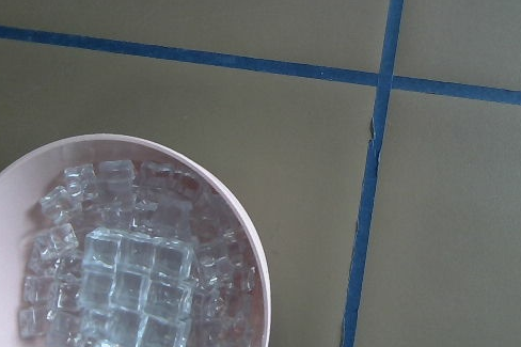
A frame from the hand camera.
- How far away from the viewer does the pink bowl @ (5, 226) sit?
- The pink bowl @ (5, 226) sits 32.6 cm from the camera.
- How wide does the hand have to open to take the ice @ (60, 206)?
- In reality, the ice @ (60, 206) is 2.2 cm wide.
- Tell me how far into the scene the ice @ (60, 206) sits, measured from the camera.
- Looking through the camera, the ice @ (60, 206) is about 33.9 cm away.
